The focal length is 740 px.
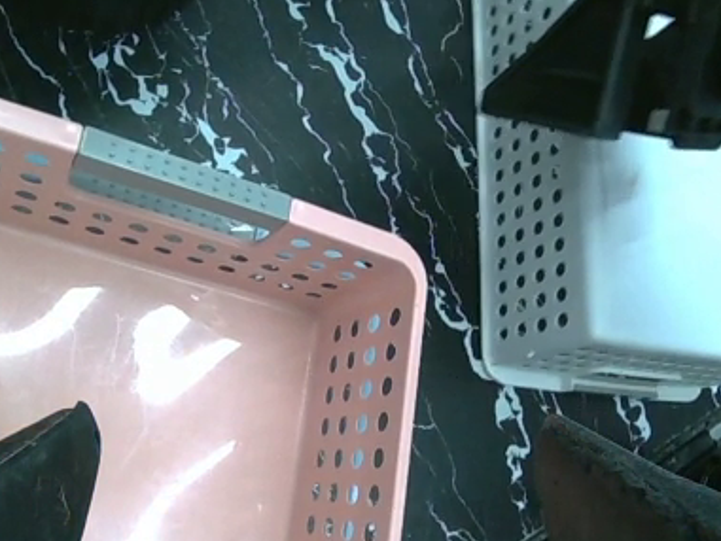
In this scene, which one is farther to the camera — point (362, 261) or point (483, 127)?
point (483, 127)

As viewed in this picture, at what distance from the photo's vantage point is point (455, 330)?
46.1cm

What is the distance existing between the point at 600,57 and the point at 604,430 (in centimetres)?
27.2

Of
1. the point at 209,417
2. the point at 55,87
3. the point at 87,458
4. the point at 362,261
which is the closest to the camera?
the point at 87,458

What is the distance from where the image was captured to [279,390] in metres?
0.36

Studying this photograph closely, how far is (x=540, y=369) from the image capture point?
0.47 meters

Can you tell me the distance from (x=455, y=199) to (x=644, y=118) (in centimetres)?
16.6

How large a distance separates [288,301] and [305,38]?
18.0 cm

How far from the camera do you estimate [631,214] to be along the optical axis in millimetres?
433

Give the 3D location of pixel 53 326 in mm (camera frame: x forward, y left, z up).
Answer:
(312, 132, -24)

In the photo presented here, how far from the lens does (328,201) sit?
43.7cm

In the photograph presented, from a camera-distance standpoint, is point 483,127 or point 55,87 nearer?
point 55,87

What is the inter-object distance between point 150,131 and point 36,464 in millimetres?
302

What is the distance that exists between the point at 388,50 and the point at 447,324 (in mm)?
179

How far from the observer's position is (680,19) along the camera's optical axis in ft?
1.02

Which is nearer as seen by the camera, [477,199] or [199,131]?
[199,131]

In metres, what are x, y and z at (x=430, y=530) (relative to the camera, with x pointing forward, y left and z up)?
(0.418, -0.040, -0.150)

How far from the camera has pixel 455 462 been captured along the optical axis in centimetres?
43.8

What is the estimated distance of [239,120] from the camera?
0.42m

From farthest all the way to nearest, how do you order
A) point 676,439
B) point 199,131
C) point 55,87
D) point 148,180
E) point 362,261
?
point 676,439 → point 199,131 → point 55,87 → point 362,261 → point 148,180

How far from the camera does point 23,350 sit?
0.30m

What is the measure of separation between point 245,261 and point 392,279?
0.214 feet

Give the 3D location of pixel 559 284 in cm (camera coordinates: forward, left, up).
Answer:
(42.5, -11.1, -0.9)
